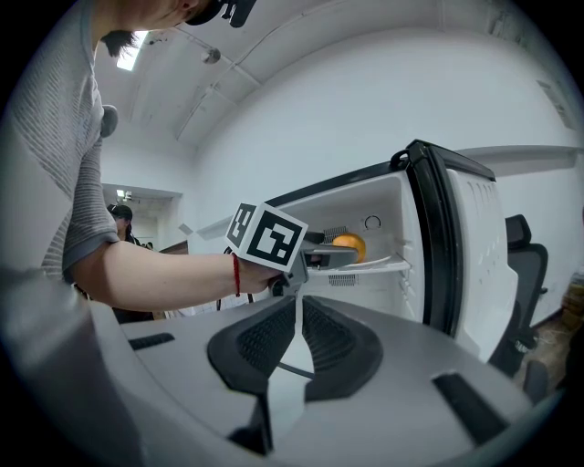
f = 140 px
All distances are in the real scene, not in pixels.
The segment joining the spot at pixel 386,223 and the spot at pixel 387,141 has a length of 696 millimetres.
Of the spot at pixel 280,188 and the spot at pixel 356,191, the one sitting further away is the spot at pixel 280,188.
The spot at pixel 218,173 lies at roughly 1711 millimetres from the camera.
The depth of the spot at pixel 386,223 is 363 millimetres.
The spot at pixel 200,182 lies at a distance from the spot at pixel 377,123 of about 2585 millimetres.
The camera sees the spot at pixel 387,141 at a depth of 677 millimetres.
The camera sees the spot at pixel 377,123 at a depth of 696 millimetres.
